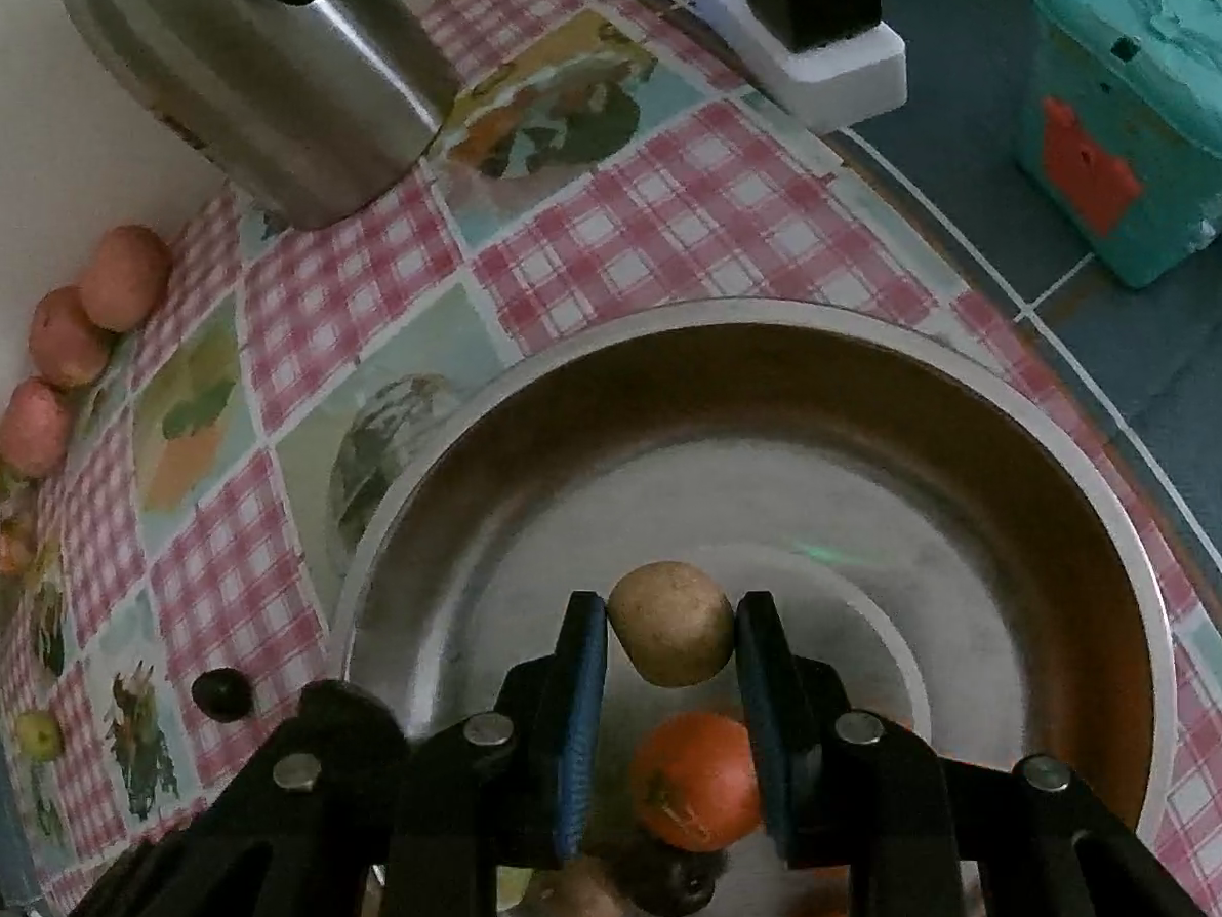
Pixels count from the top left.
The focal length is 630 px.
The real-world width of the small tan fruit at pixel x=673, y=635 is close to 0.023 metres.
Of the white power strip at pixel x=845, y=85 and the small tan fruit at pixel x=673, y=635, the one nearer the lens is the small tan fruit.
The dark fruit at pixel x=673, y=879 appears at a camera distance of 0.134 metres.
